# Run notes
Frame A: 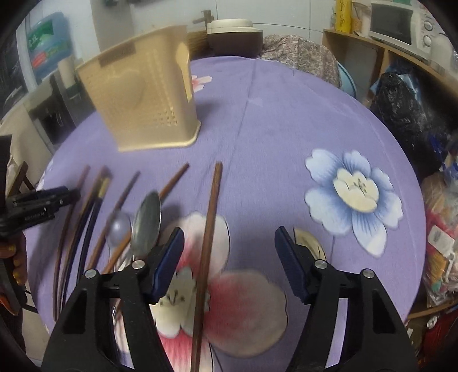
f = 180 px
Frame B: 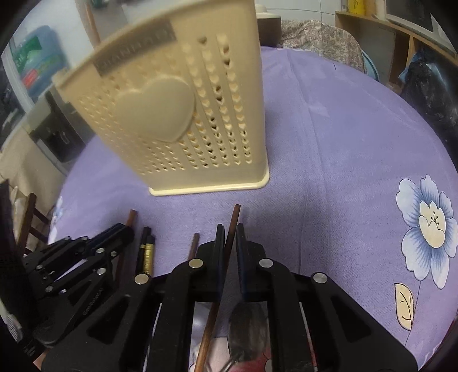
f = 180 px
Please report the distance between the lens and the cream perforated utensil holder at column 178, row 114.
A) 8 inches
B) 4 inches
B

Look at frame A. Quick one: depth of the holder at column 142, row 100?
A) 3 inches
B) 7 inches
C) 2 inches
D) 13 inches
B

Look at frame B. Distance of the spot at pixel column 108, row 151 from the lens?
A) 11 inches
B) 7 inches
A

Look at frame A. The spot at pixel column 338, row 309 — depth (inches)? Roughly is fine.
4 inches

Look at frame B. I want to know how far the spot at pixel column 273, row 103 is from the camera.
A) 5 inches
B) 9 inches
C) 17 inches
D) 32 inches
B

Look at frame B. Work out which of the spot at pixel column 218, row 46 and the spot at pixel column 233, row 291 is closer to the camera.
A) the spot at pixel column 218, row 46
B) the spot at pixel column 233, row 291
A

